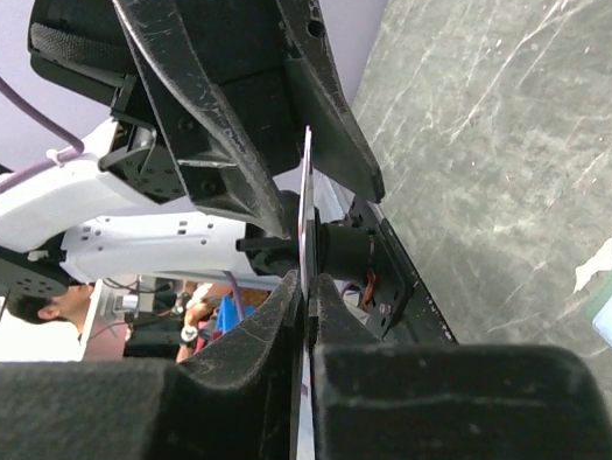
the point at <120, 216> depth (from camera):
490 millimetres
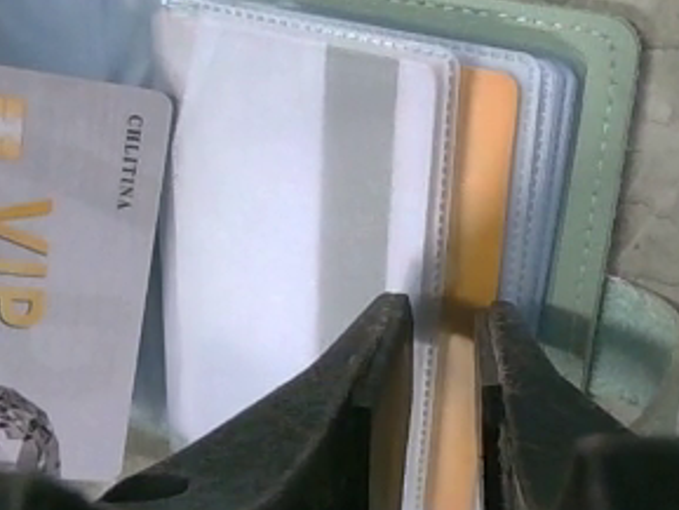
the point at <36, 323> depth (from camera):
178 millimetres
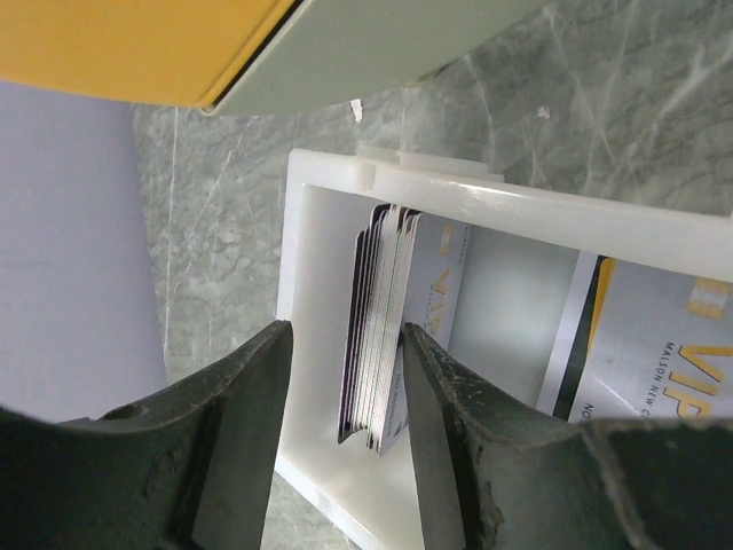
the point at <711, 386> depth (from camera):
131 millimetres
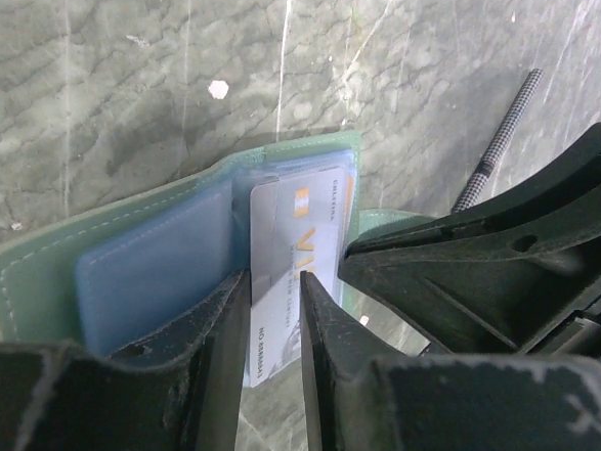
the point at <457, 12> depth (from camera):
219 millimetres
